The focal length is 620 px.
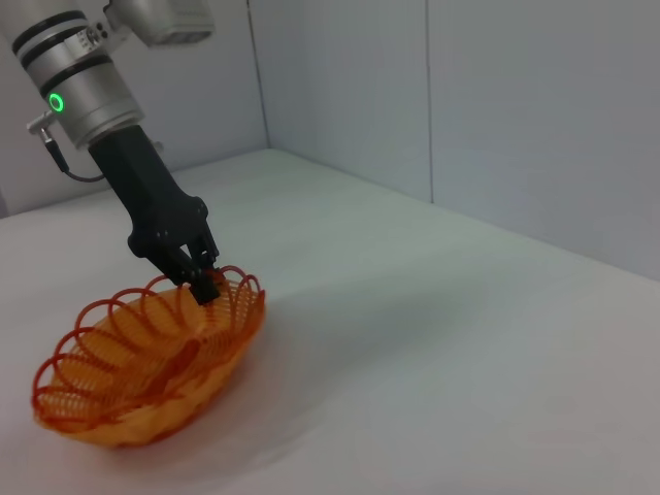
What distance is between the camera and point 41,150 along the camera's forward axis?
0.844m

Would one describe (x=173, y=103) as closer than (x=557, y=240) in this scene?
No

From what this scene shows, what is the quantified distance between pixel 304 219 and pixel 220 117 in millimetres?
325

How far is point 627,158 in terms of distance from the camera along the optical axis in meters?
0.493

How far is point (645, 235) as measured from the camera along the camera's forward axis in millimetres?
505

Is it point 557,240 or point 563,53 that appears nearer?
point 563,53

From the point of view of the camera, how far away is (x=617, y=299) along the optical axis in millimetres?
494

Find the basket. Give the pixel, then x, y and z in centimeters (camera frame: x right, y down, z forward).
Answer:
[144,360], at (-14.2, 8.2, 46.3)

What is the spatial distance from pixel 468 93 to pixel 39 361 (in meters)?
0.449

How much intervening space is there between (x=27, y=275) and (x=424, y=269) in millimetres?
413

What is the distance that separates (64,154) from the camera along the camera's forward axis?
2.844 feet

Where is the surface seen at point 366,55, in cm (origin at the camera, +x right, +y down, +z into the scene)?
(3.4, -22.3, 72.0)

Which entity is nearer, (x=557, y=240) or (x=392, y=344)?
(x=392, y=344)

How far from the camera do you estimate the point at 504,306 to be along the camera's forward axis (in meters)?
0.502

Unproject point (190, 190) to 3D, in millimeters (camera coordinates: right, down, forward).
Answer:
(-203, -81, 865)

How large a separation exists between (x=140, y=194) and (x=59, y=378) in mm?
134

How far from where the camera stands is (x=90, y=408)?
0.408 m

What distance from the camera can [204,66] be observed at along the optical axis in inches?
36.19
